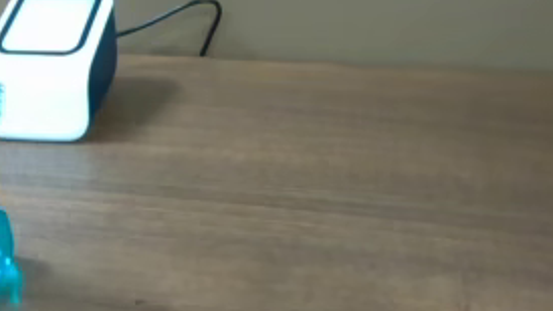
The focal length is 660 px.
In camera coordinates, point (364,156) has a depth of 48 centimetres.
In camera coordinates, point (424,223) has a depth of 42 centimetres.
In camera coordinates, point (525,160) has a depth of 48 centimetres.
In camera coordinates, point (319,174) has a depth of 46 centimetres.
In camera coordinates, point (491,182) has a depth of 46 centimetres.
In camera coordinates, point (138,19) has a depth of 62 centimetres.
